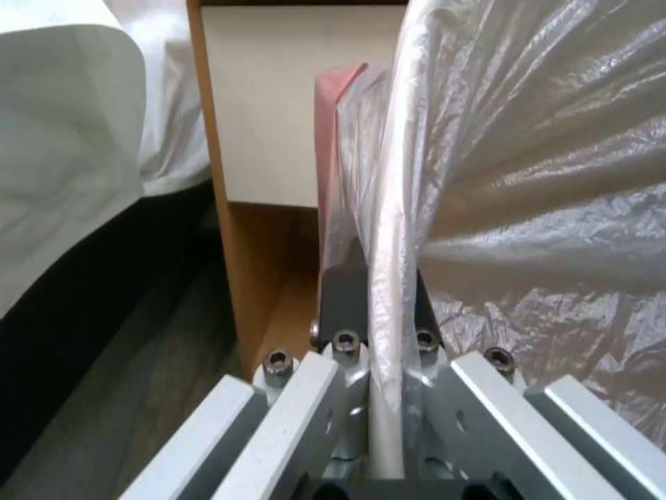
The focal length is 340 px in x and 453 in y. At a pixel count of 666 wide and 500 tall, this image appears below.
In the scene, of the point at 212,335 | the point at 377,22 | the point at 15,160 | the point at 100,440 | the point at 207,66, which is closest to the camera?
the point at 15,160

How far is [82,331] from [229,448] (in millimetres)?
336

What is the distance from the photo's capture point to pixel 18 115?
18.6 cm

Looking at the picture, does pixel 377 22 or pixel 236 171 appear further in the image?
pixel 236 171

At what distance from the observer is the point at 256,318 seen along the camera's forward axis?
1.678ft

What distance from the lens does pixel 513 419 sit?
0.073m

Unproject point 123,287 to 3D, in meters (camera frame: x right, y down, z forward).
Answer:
(-0.235, 0.033, 0.376)

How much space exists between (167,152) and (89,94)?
167 millimetres

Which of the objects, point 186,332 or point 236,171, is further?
point 186,332

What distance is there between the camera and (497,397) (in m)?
0.077

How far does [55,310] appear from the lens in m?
0.295

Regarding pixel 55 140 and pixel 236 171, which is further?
pixel 236 171

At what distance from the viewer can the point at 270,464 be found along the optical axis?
0.066 meters

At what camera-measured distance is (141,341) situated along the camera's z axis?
575 mm

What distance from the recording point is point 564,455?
6.6 centimetres

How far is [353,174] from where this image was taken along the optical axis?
5.62 inches

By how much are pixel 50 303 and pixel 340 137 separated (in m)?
0.296

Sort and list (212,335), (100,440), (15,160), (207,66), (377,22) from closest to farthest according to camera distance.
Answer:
1. (15,160)
2. (377,22)
3. (207,66)
4. (100,440)
5. (212,335)

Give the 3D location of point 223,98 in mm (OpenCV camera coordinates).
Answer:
(-109, -111, 333)

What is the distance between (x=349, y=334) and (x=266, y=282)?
45.0 centimetres

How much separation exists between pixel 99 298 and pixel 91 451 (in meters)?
0.193

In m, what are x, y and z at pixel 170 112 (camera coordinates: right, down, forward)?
(-0.170, -0.106, 0.351)

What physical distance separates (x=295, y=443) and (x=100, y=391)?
0.510 metres
